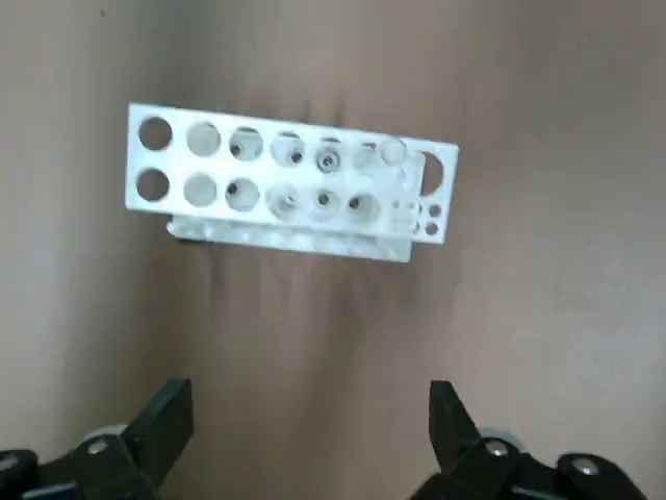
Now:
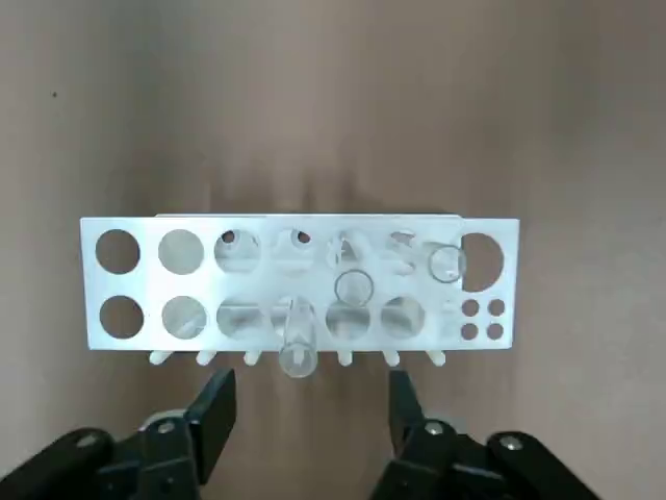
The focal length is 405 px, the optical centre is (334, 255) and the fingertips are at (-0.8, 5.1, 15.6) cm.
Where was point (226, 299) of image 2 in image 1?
[233, 179]
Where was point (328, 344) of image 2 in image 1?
[306, 222]
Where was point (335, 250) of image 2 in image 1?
[319, 152]
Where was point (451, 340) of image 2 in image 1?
[398, 232]
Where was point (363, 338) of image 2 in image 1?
[332, 221]
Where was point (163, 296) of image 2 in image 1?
[186, 170]
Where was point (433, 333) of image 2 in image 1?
[385, 225]
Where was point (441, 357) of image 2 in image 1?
[393, 252]
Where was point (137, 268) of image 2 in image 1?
[169, 147]
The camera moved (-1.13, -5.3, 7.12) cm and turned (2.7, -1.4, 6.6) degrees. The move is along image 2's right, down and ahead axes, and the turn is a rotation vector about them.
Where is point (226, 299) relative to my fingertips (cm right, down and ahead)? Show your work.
In image 1: (233, 179)
Lens distortion: small
Corrected for the turn = (233, 179) rotated by (-2.7, 1.4, -6.6) degrees = (237, 210)
Disparity in y = 210 − 299 = -89 px
Pixels from centre = 210 − 255 = -45 px
Depth = (focal length × move down − pixels from centre × move ahead) / disparity = (405 × (-5.3) − (-45) × 7.12) / (-89) = (-2146.5 − (-320.4)) / (-89) = -1826.1 / (-89) = 20.5 cm
Right of the camera = (x − centre x) × depth / focal length = (226 − 334) × 20.5 / 405 = -5.5 cm
Down from the camera = (y − centre y) × depth / focal length = (299 − 255) × 20.5 / 405 = 2.2 cm
From the fingertips = (right, down, depth) − fingertips = (-5.5, 2.2, 20.5) − (-0.8, 5.1, 15.6) = (-4.7, -2.9, 4.9) cm
Is that point where the fingertips would close? no
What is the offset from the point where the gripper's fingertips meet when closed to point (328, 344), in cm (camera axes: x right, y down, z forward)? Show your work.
In image 1: (306, 222)
Lens distortion: small
Corrected for the turn = (306, 222) rotated by (-2.7, 1.4, -6.6) degrees = (313, 244)
Disparity in y = 244 − 344 = -100 px
Pixels from centre = 244 − 255 = -11 px
Depth = (focal length × move down − pixels from centre × move ahead) / disparity = (405 × (-5.3) − (-11) × 7.12) / (-100) = (-2146.5 − (-78.32)) / (-100) = -2068.18 / (-100) = 20.7 cm
Right of the camera = (x − centre x) × depth / focal length = (328 − 334) × 20.7 / 405 = -0.3 cm
Down from the camera = (y − centre y) × depth / focal length = (344 − 255) × 20.7 / 405 = 4.5 cm
From the fingertips = (right, down, depth) − fingertips = (-0.3, 4.5, 20.7) − (-0.8, 5.1, 15.6) = (0.5, -0.6, 5.1) cm
Is that point where the fingertips would close? no
